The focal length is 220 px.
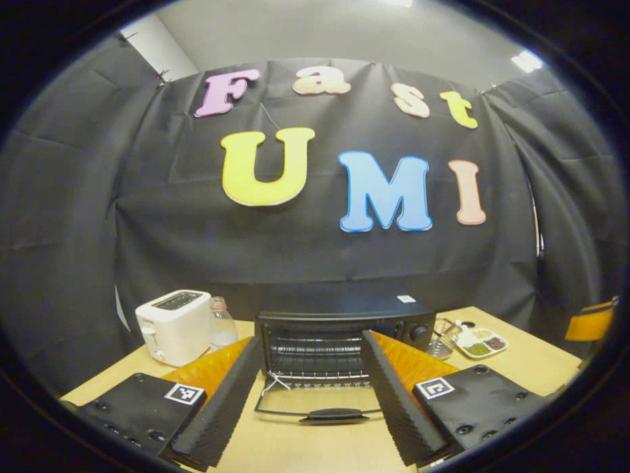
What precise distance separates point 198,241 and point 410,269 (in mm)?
801

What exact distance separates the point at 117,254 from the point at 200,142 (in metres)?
0.665

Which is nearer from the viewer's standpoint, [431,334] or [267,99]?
[431,334]

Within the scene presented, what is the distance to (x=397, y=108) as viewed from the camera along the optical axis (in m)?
0.772

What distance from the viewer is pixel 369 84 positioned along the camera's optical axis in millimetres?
761

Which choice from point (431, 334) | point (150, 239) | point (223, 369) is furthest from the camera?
point (150, 239)

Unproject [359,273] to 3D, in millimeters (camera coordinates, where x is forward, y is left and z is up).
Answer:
(751, -160, -150)

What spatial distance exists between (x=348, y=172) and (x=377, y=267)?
0.399m

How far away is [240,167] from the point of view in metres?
0.723

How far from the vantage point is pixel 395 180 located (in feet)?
2.486

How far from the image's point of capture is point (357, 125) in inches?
29.99

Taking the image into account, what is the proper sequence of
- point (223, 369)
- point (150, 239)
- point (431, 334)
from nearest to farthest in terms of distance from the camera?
point (223, 369)
point (431, 334)
point (150, 239)

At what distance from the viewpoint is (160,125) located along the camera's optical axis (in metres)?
0.701

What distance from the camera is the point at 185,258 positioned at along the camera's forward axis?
714 mm

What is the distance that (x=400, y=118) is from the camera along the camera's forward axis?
77.3 cm

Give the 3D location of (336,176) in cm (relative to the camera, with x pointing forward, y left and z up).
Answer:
(75.1, -7.7, 24.3)

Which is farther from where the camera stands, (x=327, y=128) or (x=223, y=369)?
(x=327, y=128)

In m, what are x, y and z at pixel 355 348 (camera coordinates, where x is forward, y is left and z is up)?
(0.475, -0.107, -0.317)

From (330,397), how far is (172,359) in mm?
384

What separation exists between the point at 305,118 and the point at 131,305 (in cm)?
120.8

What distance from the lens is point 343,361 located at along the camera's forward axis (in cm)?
43.5

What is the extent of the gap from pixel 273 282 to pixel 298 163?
486mm

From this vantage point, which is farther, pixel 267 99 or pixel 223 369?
pixel 267 99
